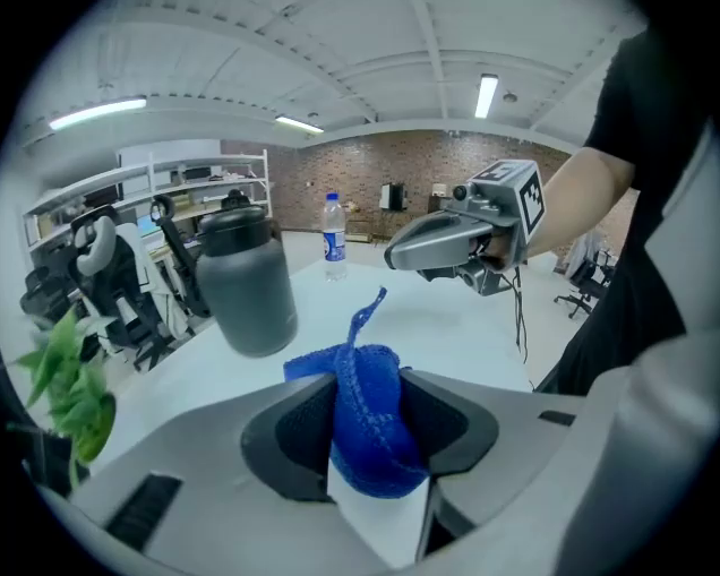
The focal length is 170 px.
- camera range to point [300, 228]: 192.4 inches.
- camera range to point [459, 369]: 9.1 inches.
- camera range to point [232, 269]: 7.0 inches.
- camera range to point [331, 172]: 153.8 inches.
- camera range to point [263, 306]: 8.5 inches.
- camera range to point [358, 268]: 22.5 inches.
